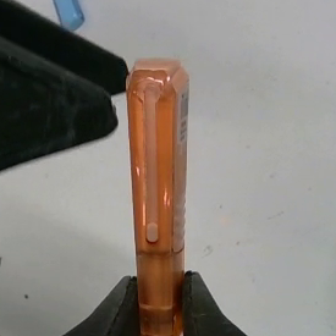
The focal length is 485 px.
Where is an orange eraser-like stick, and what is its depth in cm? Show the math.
Pixel: (157, 168)
Edge pixels: (133, 209), (184, 209)
Size in pixels = 184 - 133 = 51 px
True size: about 1.3 cm
Distance = focal length * true size / size in pixels = 485 * 1.3 / 51 = 12.4 cm
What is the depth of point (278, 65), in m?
0.42
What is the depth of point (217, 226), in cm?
41.6
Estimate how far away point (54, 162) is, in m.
0.50
